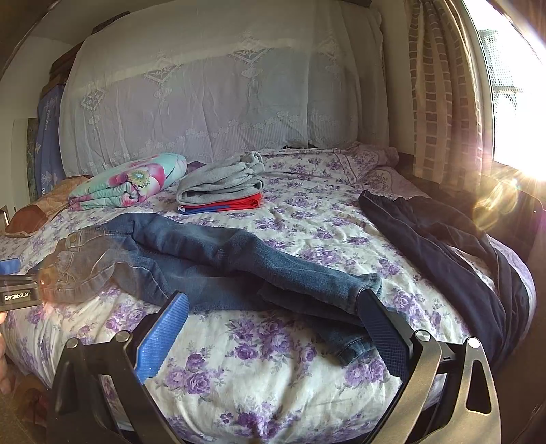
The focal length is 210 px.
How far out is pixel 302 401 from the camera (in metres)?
0.127

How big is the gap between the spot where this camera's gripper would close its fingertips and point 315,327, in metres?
0.088

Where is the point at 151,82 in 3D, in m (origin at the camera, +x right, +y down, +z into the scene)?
(-0.604, -0.735, 0.701)

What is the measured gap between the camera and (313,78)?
75.5cm

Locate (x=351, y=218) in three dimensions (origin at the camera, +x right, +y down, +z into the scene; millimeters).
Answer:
(178, -34, 461)

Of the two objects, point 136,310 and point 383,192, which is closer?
point 136,310

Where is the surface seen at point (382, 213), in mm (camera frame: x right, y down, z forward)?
(258, -45, 456)

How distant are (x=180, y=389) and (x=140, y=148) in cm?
109.4

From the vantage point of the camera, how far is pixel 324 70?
29.30 inches

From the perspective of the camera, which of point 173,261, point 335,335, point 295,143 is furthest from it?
point 295,143

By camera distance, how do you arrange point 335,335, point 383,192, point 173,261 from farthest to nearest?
1. point 383,192
2. point 173,261
3. point 335,335

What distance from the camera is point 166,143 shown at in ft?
2.829

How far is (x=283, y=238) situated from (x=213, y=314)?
8.31 inches

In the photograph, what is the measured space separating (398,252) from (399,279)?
0.268 ft

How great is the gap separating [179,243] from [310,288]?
220 mm

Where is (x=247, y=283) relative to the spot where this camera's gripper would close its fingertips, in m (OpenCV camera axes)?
(-0.032, 0.023, 0.114)

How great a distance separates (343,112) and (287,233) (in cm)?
75.2

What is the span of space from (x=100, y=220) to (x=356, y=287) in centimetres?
64.8

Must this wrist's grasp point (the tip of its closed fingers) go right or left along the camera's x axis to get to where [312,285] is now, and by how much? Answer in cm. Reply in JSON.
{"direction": "right", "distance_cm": 3.2}

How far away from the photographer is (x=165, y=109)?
0.784 m

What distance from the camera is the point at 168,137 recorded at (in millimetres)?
850

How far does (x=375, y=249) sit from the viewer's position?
0.334 meters

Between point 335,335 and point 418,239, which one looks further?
point 418,239

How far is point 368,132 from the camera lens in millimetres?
876

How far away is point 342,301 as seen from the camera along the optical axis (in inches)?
6.28

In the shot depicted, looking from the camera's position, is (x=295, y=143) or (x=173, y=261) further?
(x=295, y=143)

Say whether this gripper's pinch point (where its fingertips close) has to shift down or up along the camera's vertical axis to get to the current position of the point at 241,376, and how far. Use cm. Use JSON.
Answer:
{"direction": "down", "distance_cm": 8.4}
